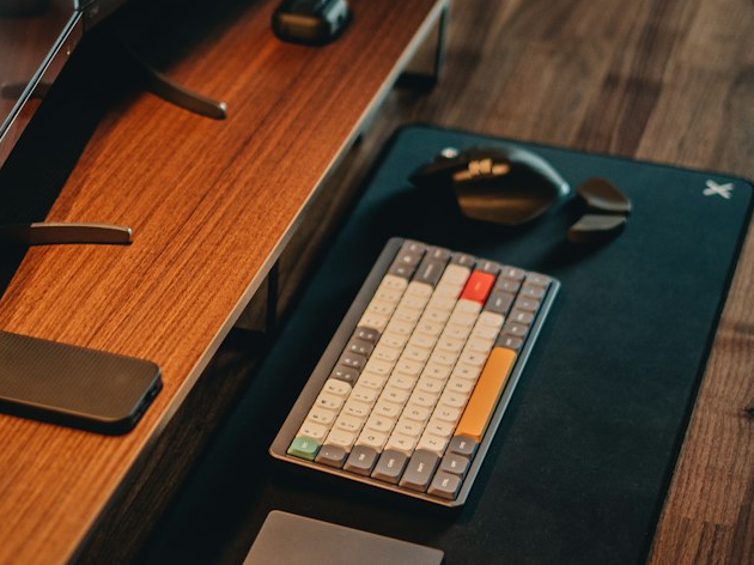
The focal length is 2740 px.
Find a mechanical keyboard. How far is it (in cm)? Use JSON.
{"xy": [417, 372], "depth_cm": 196.9}
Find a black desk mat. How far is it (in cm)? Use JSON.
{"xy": [517, 516], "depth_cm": 185.8}
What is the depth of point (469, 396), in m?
1.946
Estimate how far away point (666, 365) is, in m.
2.005
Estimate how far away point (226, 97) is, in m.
2.127
